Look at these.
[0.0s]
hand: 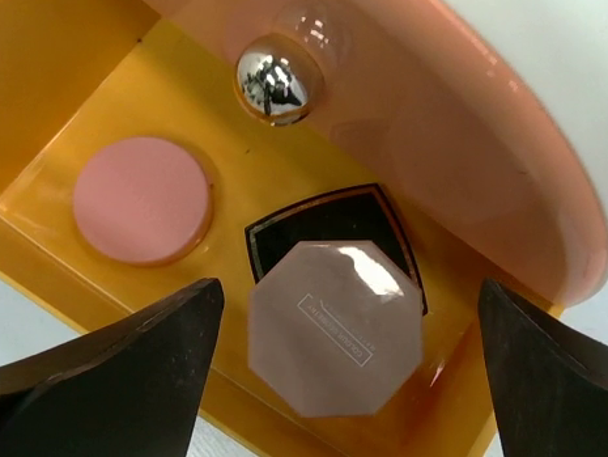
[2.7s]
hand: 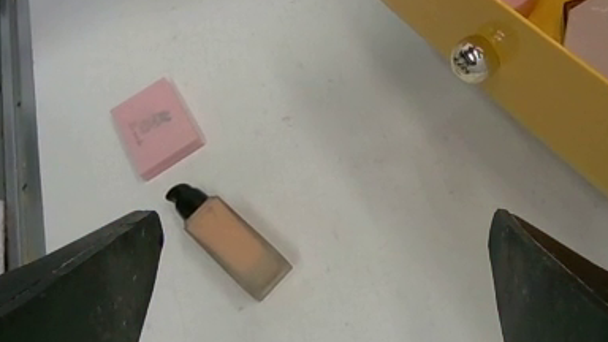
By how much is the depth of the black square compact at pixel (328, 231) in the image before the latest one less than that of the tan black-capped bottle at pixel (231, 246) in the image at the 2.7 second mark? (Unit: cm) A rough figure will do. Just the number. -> 18
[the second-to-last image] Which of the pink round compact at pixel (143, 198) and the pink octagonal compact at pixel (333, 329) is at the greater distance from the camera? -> pink round compact
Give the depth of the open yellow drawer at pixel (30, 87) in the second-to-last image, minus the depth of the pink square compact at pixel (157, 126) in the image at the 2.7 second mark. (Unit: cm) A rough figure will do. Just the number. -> -28
